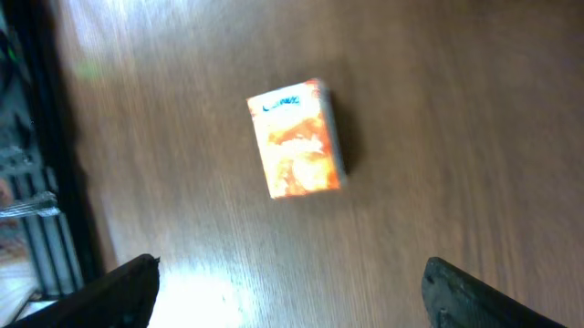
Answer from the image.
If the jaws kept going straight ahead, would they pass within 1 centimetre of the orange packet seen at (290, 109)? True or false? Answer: false
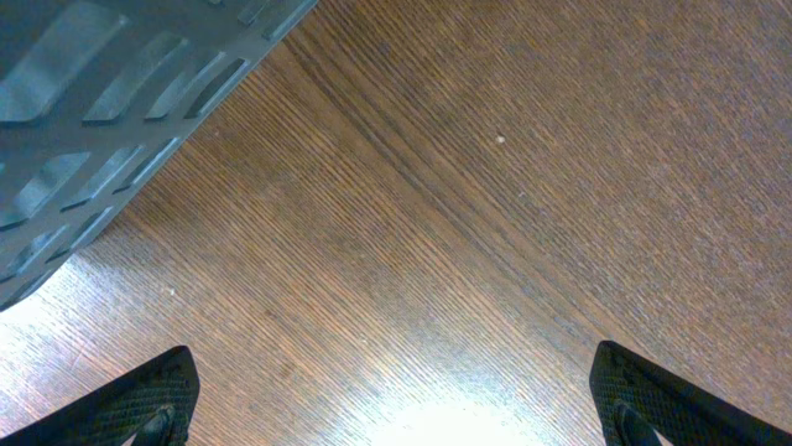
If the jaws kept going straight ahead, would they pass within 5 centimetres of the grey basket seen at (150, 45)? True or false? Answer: false
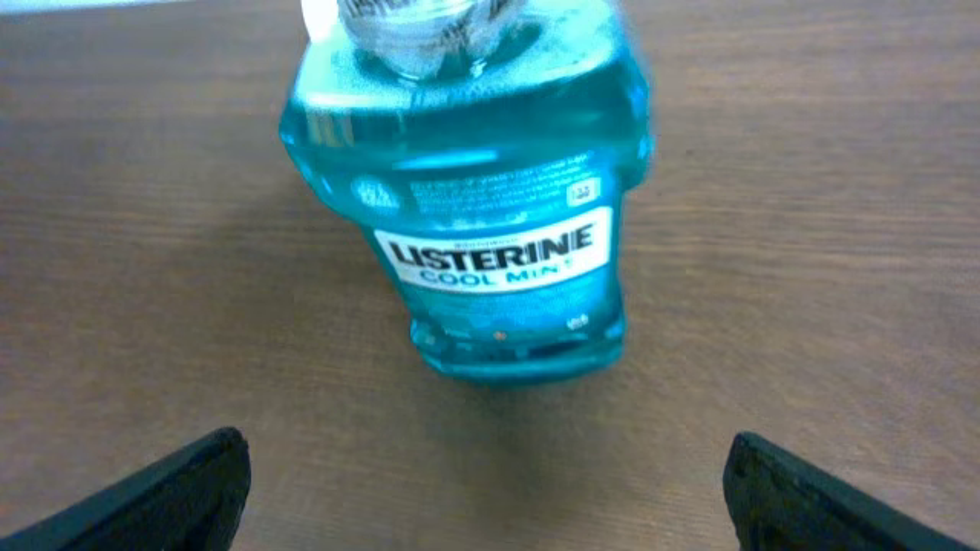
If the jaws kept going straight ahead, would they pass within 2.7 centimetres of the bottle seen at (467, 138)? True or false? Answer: false
